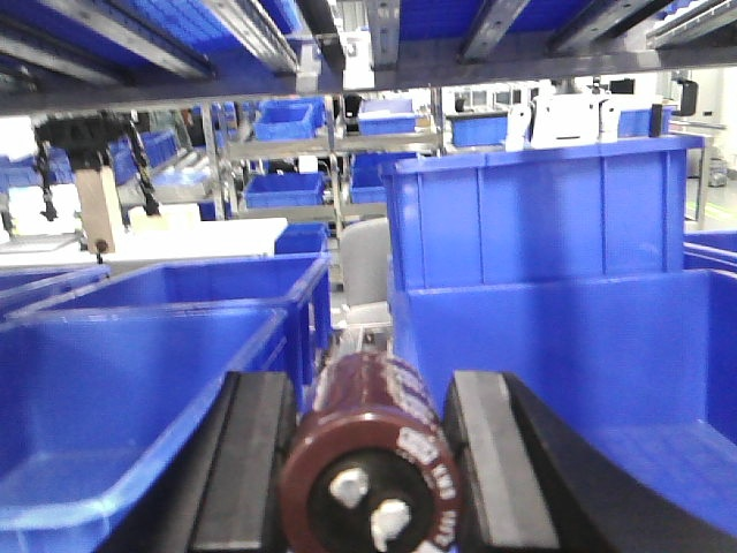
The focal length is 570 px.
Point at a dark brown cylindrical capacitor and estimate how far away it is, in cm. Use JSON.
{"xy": [369, 462], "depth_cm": 9.3}
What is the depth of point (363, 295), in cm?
166.3
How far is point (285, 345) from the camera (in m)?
0.624
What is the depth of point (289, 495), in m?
0.091
